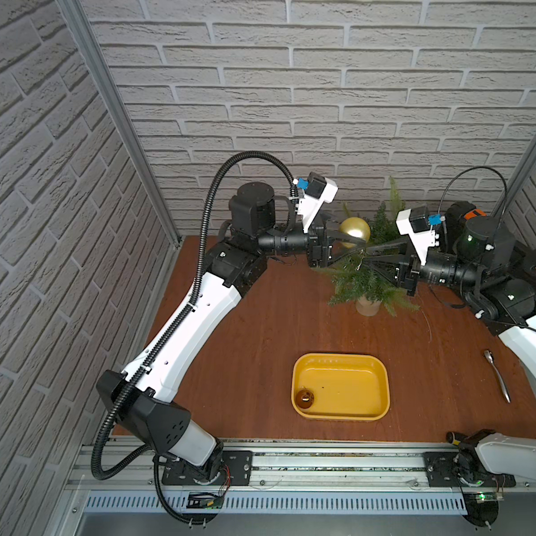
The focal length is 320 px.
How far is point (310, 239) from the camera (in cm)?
51.9
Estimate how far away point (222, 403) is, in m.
0.854
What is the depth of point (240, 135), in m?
0.957
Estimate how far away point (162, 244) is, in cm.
119.7
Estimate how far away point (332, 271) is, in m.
0.889
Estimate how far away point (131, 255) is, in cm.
97.8
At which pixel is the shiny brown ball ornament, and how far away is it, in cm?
(304, 398), 82.2 cm
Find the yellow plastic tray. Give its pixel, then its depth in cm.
(344, 387), 87.8 cm
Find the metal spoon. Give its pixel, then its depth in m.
(507, 397), 0.853 m
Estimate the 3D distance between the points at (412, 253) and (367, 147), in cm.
56.1
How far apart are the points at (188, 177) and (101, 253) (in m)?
0.376
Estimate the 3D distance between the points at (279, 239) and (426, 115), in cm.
66.0
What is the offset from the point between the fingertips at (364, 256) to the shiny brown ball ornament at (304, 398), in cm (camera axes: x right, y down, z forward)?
-11.7, 35.1, 22.2
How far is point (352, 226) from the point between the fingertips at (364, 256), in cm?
6.3
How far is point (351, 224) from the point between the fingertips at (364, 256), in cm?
6.5
